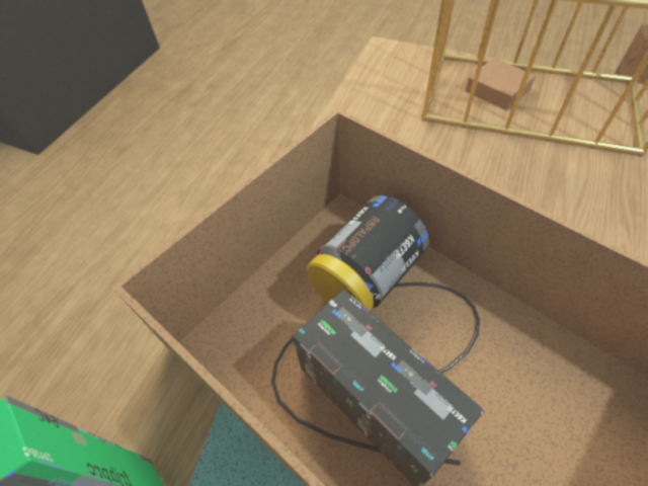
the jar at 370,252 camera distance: 0.369 m.
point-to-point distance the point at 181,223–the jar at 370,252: 1.254 m.
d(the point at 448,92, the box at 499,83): 0.070 m.
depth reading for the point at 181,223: 1.499 m.
